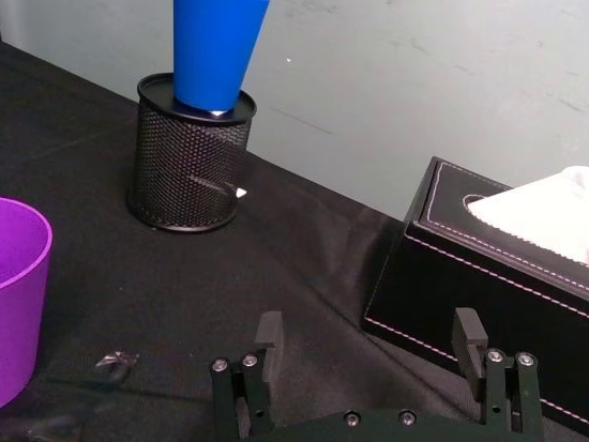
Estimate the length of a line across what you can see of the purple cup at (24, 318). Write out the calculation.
True size ≈ 8.6 cm
Opposite edges: (24, 203), (24, 387)
Apparent size = 387 - 203 = 184 px
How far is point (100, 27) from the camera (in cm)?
80.0
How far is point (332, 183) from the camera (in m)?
0.755
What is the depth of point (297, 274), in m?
0.319
